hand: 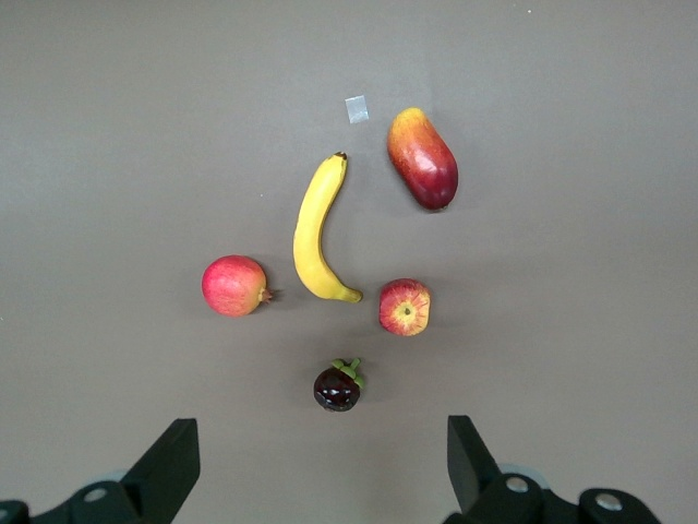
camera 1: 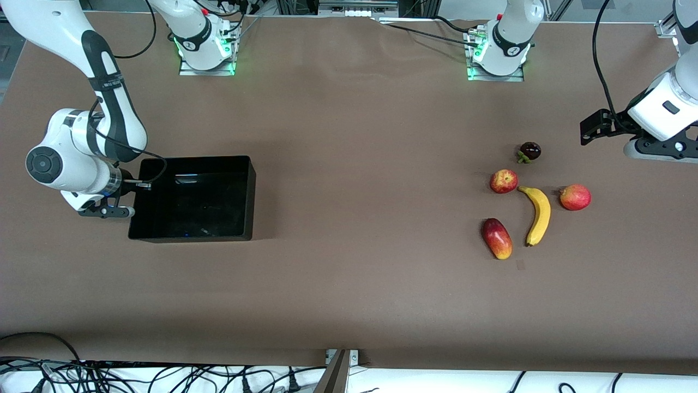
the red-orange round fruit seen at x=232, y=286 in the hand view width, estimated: 8.1 centimeters
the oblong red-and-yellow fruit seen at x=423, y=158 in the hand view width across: 6.2 centimeters
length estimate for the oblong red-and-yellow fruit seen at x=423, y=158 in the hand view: 11.4 centimeters
